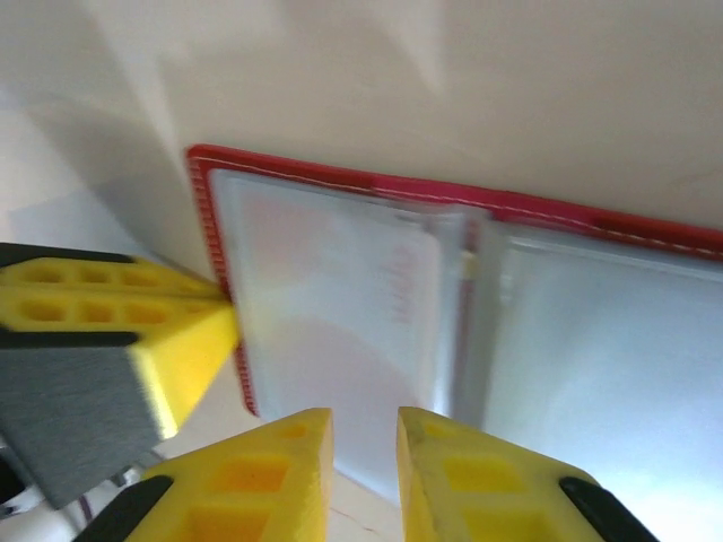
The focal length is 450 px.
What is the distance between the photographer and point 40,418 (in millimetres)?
104

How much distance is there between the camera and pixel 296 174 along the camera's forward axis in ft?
0.348

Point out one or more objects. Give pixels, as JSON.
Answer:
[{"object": "clear pocket", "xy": [328, 282]}]

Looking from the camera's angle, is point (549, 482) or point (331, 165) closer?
point (549, 482)

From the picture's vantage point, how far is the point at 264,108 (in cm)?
10.4

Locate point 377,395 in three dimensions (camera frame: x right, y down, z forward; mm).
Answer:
(5, 34, 122)

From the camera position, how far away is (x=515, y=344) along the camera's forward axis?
0.084 m

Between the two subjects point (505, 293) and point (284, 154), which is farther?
point (284, 154)

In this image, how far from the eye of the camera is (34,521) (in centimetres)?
49.3

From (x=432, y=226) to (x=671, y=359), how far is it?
45 mm

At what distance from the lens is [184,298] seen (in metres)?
0.132

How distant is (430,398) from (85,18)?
13.9 cm

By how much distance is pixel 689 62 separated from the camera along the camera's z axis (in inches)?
2.40

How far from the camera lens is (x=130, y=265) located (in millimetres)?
139

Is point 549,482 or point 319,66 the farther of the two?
point 319,66

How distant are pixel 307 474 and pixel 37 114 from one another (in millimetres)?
169

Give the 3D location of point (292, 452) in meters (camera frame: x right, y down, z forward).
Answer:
(-0.011, 0.029, 0.071)

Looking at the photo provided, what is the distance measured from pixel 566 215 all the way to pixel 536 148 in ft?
0.042
